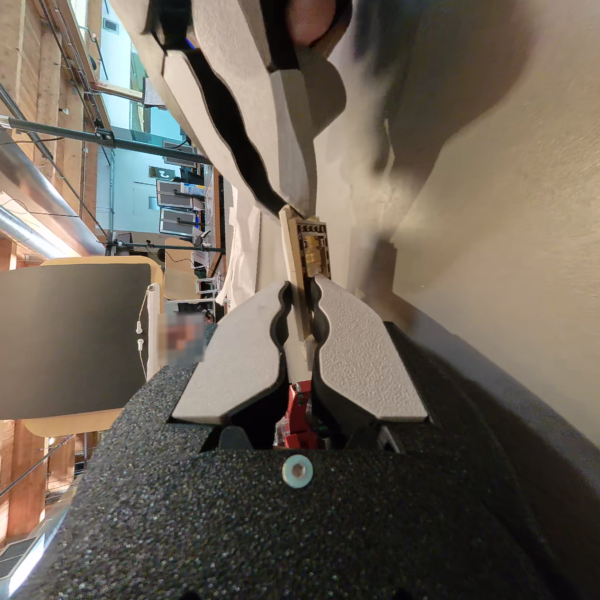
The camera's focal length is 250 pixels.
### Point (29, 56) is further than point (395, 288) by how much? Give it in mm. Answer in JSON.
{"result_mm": 4164}

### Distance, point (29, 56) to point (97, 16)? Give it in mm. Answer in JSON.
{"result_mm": 1657}

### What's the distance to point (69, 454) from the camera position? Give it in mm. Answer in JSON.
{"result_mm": 4793}

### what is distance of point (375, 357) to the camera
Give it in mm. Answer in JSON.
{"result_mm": 80}

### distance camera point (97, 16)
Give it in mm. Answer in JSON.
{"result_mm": 4935}

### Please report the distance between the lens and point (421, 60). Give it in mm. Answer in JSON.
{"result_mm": 117}

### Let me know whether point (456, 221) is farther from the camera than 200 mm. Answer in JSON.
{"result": false}

